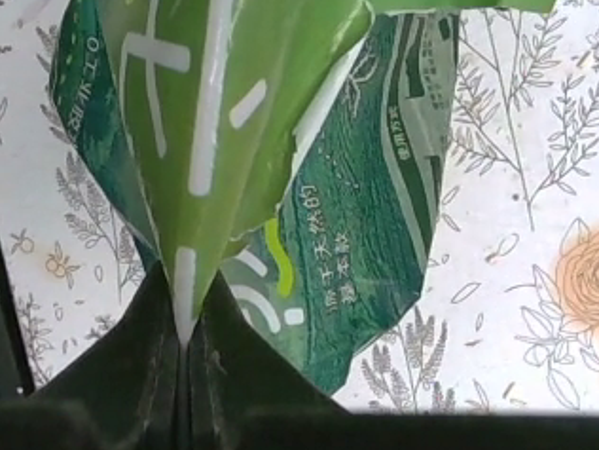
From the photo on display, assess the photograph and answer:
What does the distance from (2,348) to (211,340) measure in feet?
0.742

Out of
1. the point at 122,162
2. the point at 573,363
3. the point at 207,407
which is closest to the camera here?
the point at 207,407

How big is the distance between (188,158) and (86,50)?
0.068 meters

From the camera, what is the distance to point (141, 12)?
10.7cm

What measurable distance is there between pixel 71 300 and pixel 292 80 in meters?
0.211

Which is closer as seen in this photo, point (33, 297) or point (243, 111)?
point (243, 111)

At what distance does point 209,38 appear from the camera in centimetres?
9.6

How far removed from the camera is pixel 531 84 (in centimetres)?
29.4

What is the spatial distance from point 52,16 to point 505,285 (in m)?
0.206

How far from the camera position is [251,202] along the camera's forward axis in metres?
0.109

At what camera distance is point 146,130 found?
106 mm

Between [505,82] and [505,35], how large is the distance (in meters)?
0.018

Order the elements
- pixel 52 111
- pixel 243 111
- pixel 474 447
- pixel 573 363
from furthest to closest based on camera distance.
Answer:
pixel 573 363, pixel 52 111, pixel 243 111, pixel 474 447

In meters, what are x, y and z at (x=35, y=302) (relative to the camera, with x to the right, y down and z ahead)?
(-0.106, 0.031, 0.290)

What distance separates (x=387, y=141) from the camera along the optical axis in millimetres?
187

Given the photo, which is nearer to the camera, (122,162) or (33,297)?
(122,162)

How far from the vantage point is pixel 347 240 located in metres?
0.183

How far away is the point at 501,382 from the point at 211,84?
254 millimetres

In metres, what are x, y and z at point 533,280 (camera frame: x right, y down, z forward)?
(0.091, 0.021, 0.311)

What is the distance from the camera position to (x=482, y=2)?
0.474ft

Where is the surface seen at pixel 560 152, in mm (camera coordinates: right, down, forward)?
(99, -28, 301)

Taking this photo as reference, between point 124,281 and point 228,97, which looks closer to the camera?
point 228,97

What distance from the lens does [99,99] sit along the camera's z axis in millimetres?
151
